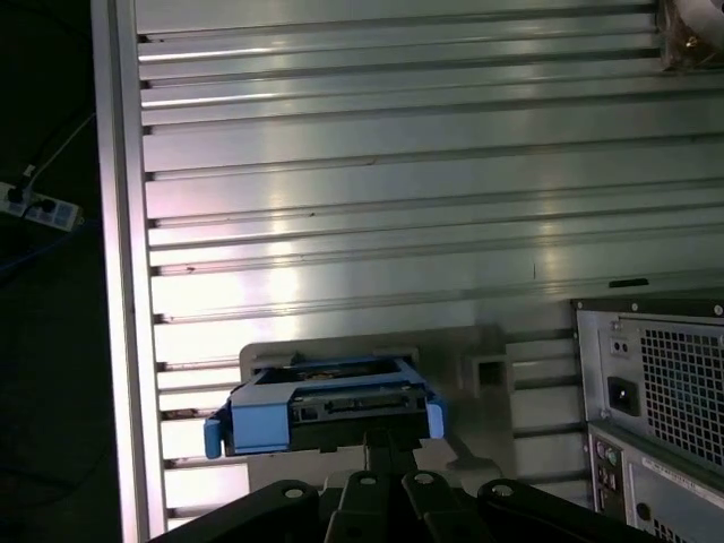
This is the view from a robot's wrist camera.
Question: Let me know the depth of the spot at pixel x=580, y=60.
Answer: 39.0 cm

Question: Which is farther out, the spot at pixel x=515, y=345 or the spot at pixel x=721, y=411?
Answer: The spot at pixel x=515, y=345

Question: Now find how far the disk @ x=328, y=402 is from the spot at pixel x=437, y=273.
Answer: 18.9 cm

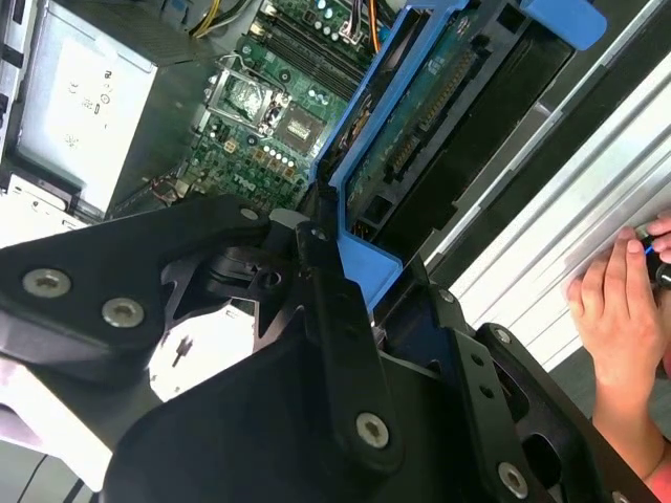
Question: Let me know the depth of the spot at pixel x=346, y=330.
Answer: 7.9 cm

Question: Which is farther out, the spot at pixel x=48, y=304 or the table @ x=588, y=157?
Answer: The table @ x=588, y=157

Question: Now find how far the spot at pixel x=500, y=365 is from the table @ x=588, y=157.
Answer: 40.8 cm

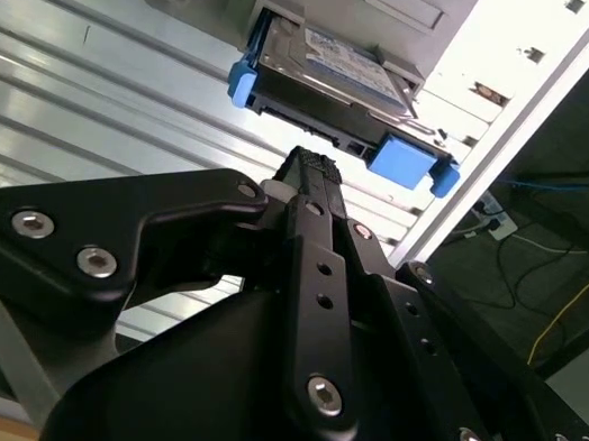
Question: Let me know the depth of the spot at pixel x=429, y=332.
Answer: 9.0 cm

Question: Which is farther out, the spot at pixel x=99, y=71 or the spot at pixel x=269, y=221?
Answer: The spot at pixel x=99, y=71

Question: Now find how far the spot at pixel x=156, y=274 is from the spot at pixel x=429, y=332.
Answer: 5.9 cm

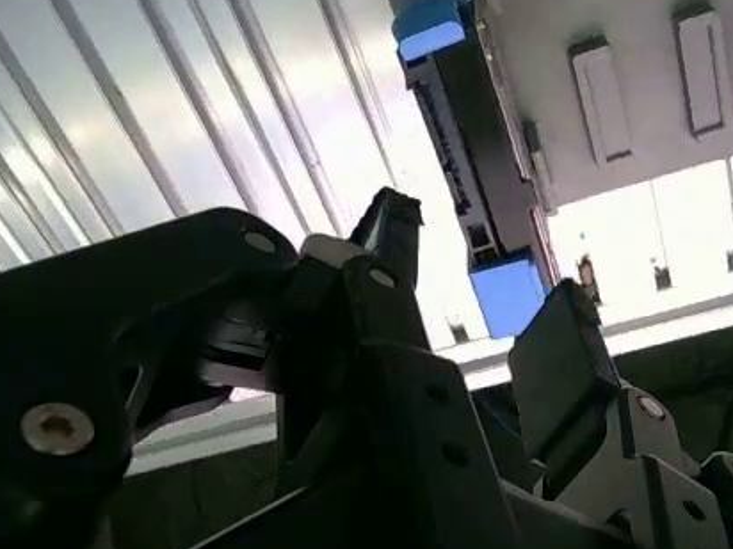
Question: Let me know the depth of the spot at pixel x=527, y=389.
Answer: 14.0 cm

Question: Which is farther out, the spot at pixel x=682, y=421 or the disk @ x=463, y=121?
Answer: The spot at pixel x=682, y=421

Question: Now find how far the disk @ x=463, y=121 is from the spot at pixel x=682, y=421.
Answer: 141.2 cm

